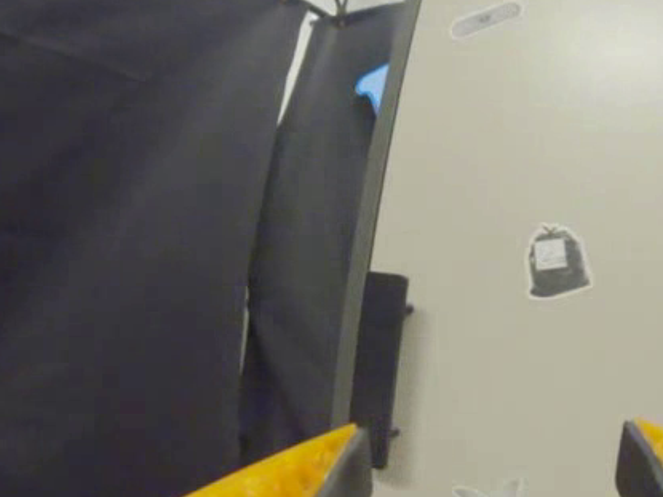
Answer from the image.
(1) So how far away from us is the spot at pixel (601, 112) in this picture? Roughly is fine.
Solution: 11 in
(2) Tell me the distance between the camera and the spot at pixel (174, 299). Roughly is fine.
Solution: 40 in
(3) Is the spot at pixel (216, 339) nearer the camera than the spot at pixel (120, 353), or is it the reverse?
Solution: The spot at pixel (120, 353)
(4) How far would I have to move to get from the spot at pixel (601, 112) to the spot at pixel (635, 15) in a straight line? Roughly is fine.
Solution: 4 in
(5) Estimate the camera's range to the spot at pixel (635, 15). Roughly is fine.
Solution: 11 in
